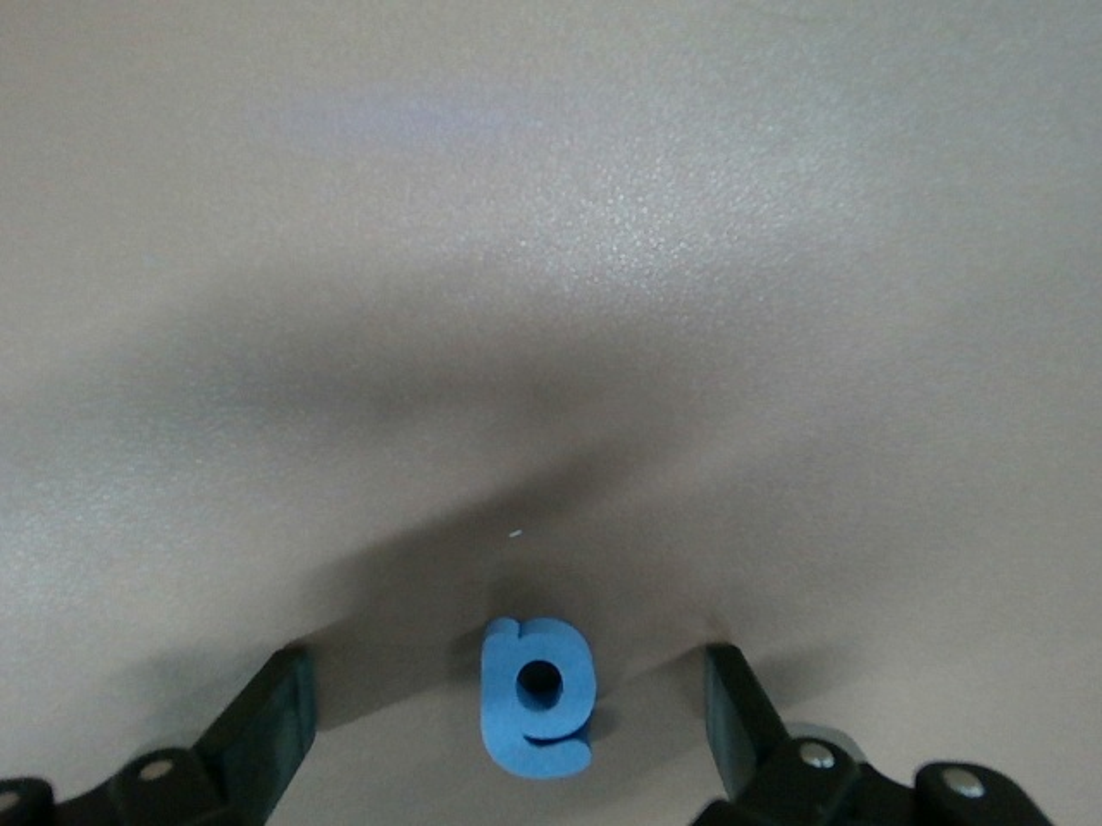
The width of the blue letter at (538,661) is 2 centimetres.
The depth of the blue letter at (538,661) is 14 centimetres.
